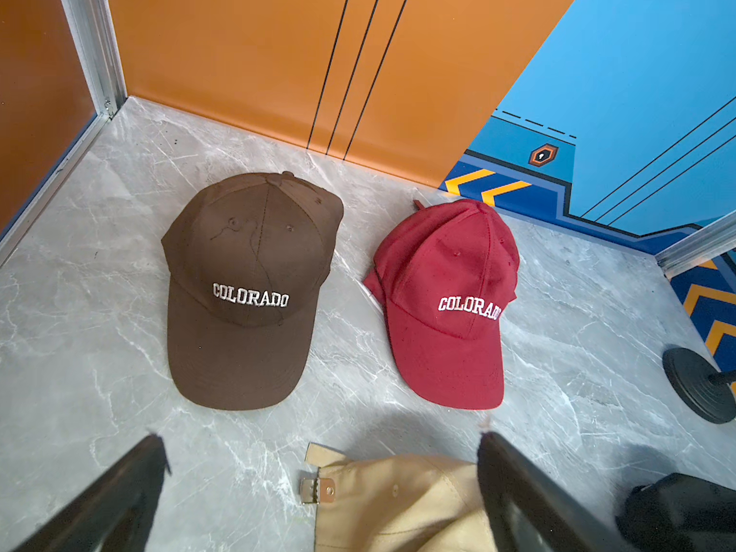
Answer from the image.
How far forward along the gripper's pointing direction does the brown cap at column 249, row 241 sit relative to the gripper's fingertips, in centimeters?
21.7 centimeters.
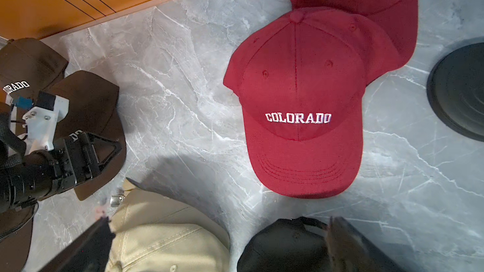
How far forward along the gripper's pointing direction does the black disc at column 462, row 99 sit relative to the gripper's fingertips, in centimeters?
17.9 centimeters.
